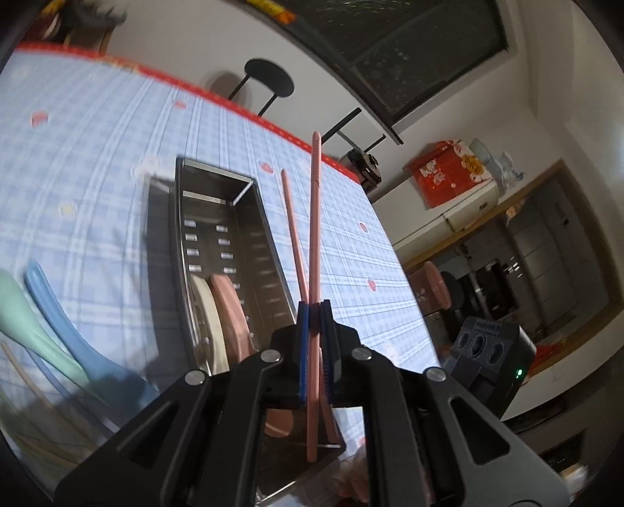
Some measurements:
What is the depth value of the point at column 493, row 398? About 0.092 metres from the camera.
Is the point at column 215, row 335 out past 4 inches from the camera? yes
